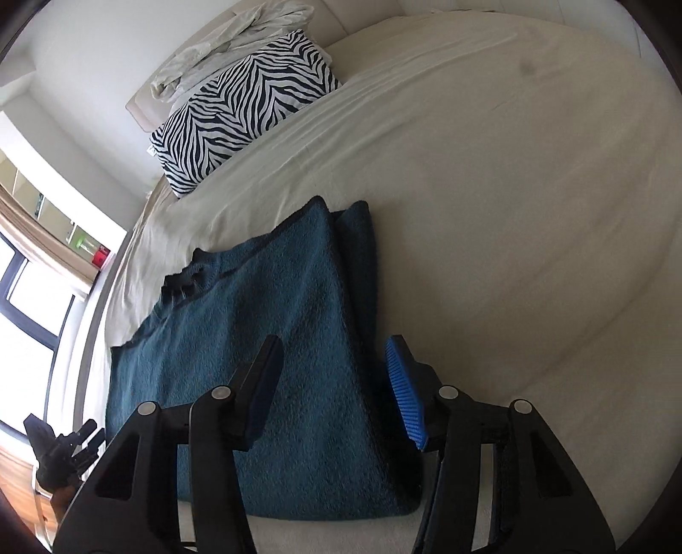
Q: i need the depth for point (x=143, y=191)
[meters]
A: 1.692 m
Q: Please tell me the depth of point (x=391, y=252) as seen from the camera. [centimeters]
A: 19.1 cm
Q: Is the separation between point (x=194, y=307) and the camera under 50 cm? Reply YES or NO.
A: YES
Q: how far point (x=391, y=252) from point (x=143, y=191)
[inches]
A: 91.1 in
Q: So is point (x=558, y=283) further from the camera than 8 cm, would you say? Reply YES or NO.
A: YES
